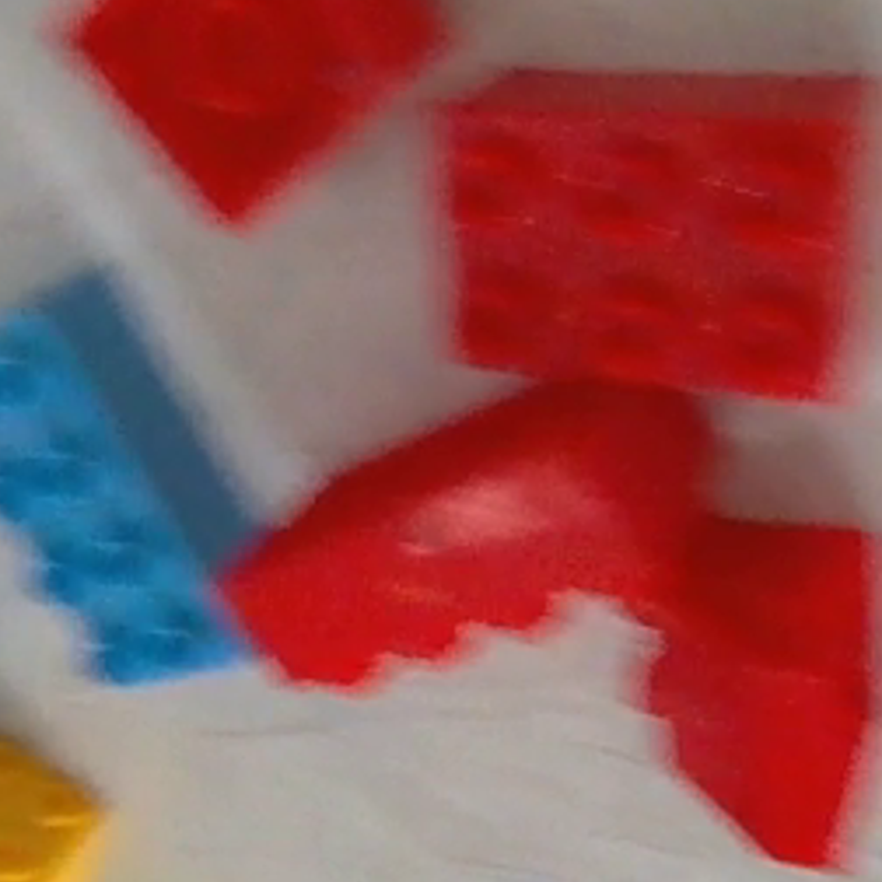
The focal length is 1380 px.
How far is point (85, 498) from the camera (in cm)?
20.7
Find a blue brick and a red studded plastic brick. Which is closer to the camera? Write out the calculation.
Blue brick: pixel (99, 470), depth ≈ 20.4 cm
Red studded plastic brick: pixel (652, 225), depth ≈ 14.6 cm
Compare the depths: 14.6 < 20.4
Closer to the camera: red studded plastic brick
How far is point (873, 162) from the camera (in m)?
0.155
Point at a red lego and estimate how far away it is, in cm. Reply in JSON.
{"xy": [264, 15], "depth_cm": 15.2}
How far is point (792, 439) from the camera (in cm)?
17.8
